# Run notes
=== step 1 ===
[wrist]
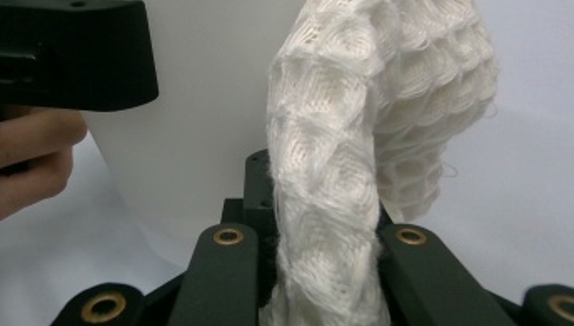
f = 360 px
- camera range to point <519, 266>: 15 cm
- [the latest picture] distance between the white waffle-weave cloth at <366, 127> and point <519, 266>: 12 cm
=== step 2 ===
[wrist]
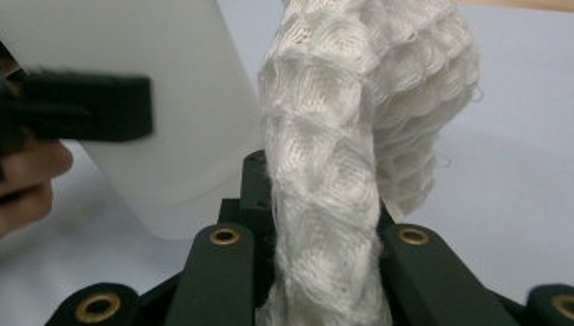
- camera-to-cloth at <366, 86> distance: 7 cm
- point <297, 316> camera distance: 7 cm
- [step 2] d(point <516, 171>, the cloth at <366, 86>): 18 cm
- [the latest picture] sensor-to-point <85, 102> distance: 11 cm
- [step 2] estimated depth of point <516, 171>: 21 cm
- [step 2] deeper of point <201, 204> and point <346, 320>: Point <201, 204>
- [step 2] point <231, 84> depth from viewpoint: 15 cm
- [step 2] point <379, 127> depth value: 9 cm
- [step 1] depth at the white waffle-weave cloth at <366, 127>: 7 cm
